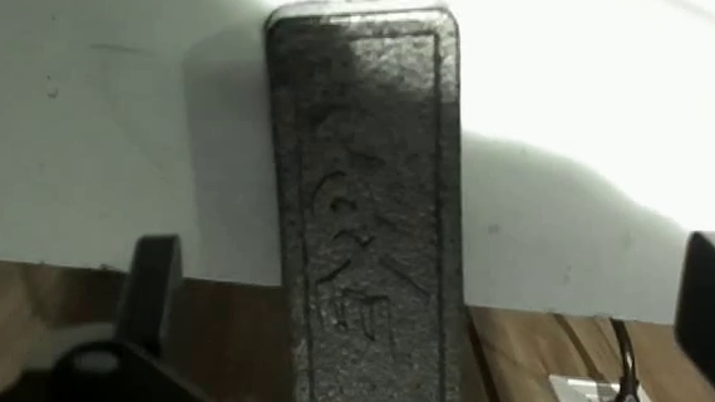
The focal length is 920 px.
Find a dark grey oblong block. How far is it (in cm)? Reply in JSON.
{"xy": [364, 59], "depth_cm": 23.5}
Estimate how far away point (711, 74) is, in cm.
25.5
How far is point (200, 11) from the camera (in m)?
0.264
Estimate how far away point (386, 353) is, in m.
0.255
